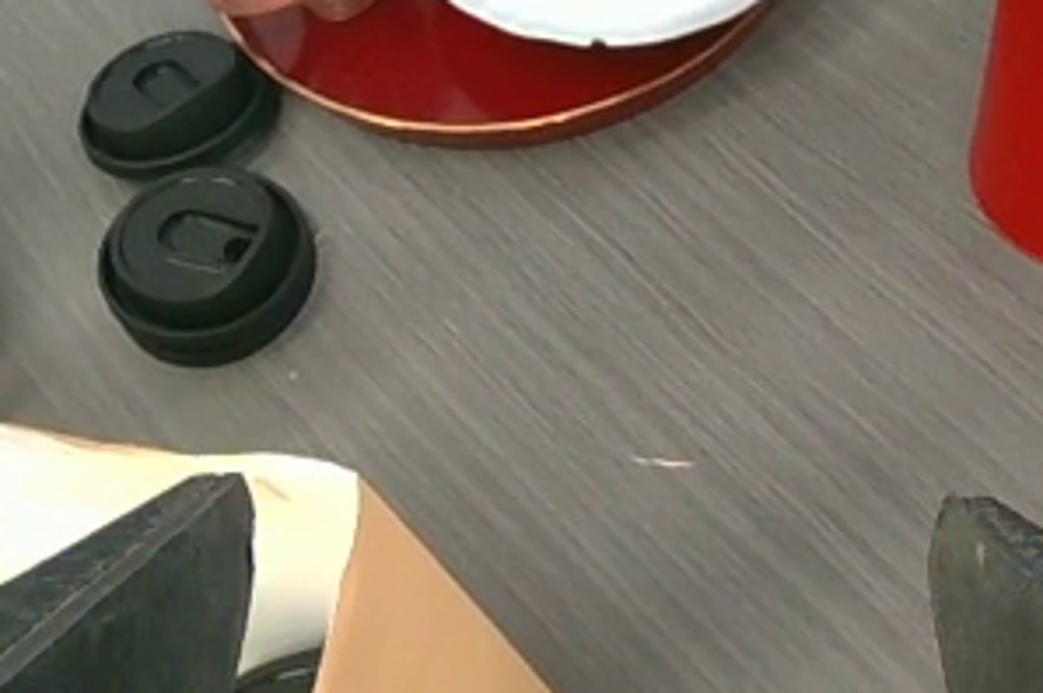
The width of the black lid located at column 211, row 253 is 0.087 m.
